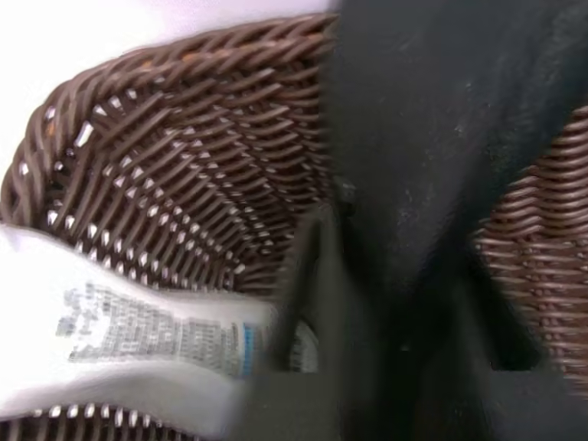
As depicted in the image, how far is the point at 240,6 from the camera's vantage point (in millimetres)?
155

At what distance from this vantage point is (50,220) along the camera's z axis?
0.512ft

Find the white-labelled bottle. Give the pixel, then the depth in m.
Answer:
(106, 341), 0.119 m

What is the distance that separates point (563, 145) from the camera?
156mm

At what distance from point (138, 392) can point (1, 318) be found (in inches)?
1.60

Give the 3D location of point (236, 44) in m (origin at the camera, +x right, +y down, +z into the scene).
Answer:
(-0.017, -0.054, 0.155)

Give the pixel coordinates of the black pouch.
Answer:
(465, 96)

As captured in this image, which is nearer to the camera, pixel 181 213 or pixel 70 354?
pixel 70 354

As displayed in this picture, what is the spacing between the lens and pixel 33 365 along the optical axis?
0.358ft

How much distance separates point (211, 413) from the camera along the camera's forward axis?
0.478 ft

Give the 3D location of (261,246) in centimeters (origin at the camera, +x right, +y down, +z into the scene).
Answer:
(-1.4, 1.2, 22.4)

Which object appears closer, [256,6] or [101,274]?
[101,274]

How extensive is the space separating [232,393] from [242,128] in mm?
88

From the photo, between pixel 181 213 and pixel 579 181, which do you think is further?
pixel 181 213

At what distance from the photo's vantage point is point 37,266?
0.113 metres

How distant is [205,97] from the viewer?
6.55 inches

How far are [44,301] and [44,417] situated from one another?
51 millimetres

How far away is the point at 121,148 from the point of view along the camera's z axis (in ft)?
0.569
